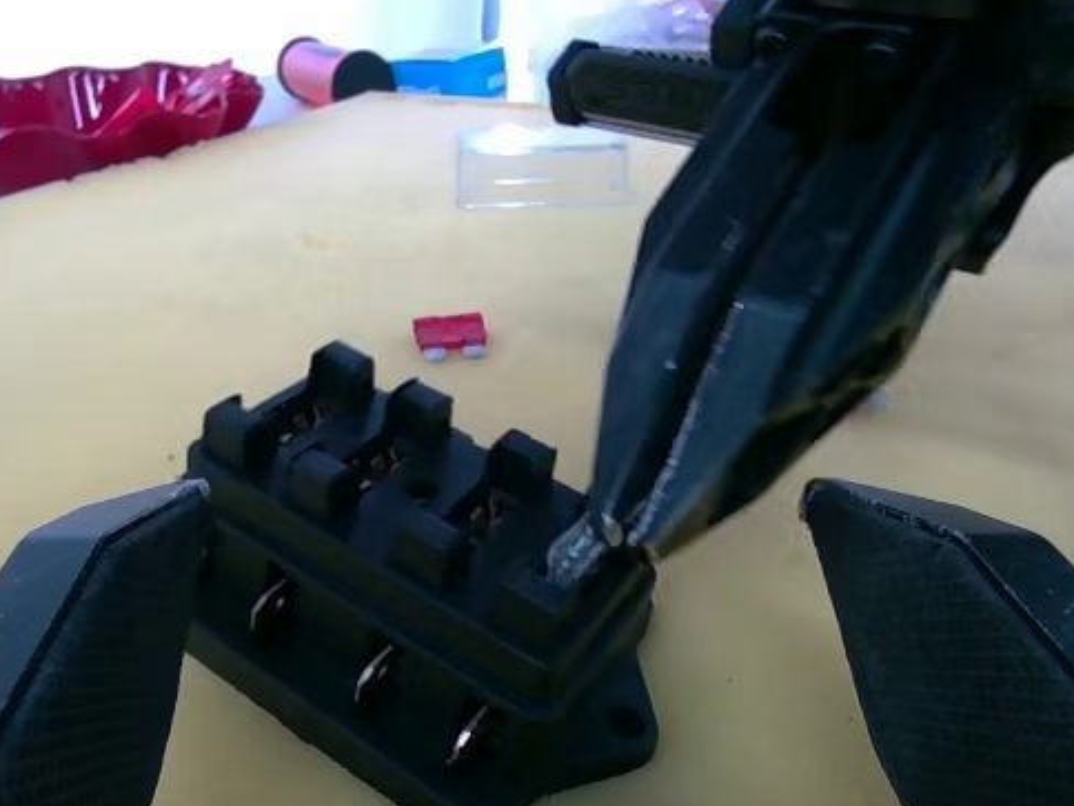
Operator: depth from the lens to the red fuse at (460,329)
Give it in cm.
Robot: 23.4 centimetres
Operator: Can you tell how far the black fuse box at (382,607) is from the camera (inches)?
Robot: 4.6 inches
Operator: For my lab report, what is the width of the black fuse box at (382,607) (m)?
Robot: 0.052 metres
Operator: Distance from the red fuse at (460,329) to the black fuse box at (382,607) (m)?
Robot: 0.128 metres
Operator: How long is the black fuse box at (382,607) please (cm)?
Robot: 7.8 centimetres
